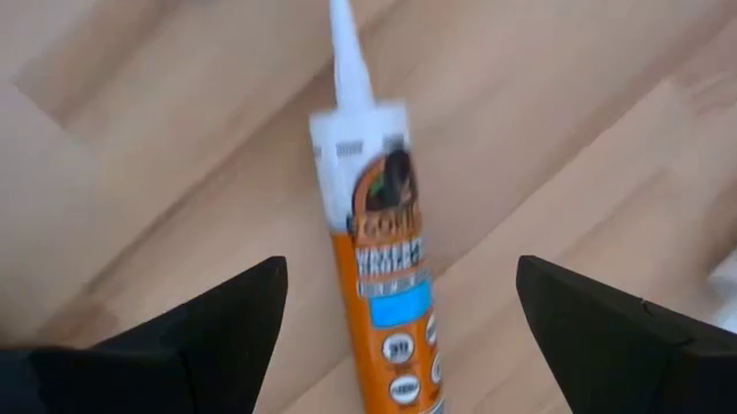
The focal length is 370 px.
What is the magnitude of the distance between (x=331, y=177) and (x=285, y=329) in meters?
0.111

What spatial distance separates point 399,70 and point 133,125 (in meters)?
0.144

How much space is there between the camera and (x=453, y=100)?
0.214 metres

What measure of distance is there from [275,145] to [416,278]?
104 mm

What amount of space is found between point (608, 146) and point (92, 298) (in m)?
0.321

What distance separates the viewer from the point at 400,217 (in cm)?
17.6

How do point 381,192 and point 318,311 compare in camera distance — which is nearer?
point 381,192

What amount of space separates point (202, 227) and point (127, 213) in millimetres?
39

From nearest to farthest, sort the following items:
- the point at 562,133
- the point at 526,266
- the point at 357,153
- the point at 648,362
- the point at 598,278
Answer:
1. the point at 648,362
2. the point at 526,266
3. the point at 357,153
4. the point at 562,133
5. the point at 598,278

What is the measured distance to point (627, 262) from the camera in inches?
10.01

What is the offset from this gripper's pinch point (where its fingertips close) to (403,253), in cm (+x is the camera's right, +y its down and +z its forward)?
(0.5, 0.2, 7.0)

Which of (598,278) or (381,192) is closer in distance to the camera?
(381,192)

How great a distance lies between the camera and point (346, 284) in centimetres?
18.7

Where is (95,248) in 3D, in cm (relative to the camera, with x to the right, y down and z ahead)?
(-15.2, 2.1, 20.3)

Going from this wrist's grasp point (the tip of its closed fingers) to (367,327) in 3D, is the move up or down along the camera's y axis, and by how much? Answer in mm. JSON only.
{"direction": "down", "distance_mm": 39}

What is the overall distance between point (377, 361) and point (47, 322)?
0.611 ft

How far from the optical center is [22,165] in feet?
0.622

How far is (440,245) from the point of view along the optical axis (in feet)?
0.759

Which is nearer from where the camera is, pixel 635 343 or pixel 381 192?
pixel 635 343

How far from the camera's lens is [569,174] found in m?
0.234

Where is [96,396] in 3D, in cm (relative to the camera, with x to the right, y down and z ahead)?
(-3.1, 2.1, 4.1)

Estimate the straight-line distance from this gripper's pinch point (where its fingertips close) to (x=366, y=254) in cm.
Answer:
6.7

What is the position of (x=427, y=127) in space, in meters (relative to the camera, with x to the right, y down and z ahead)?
(0.032, -0.048, 0.215)

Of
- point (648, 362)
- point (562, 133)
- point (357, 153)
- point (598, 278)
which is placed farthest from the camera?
point (598, 278)

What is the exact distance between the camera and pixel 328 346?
0.235 m

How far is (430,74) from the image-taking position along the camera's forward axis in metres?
0.209

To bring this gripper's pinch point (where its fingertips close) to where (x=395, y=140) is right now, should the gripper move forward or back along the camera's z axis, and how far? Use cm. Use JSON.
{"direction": "forward", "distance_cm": 6.2}
